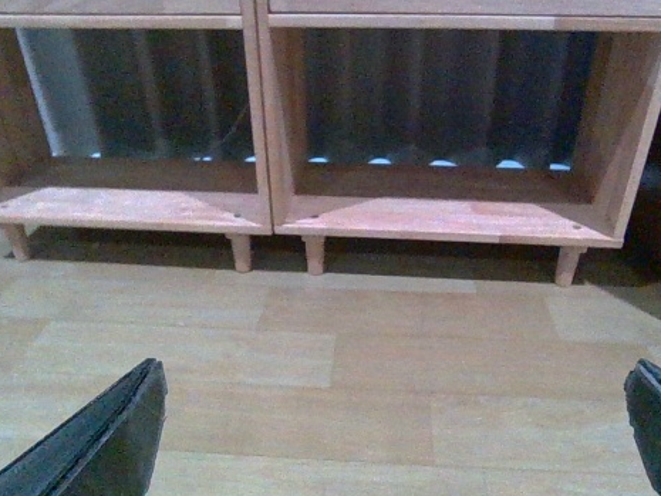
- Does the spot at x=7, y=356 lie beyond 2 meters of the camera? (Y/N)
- N
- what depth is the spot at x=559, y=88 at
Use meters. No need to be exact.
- Somewhere near 1.14 meters.
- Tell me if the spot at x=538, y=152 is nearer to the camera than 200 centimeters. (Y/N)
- Y
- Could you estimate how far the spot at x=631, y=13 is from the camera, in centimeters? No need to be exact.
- Maybe 75 centimeters.
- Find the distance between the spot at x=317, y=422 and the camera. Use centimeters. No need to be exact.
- That's 77 centimeters.
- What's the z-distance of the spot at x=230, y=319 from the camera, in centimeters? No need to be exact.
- 99 centimeters from the camera.
